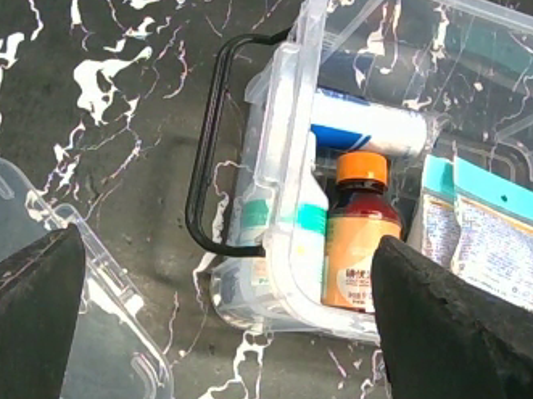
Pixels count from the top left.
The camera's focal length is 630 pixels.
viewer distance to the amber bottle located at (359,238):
33.4 cm
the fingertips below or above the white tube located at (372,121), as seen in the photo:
below
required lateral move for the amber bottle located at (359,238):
right
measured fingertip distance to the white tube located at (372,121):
23.7 cm
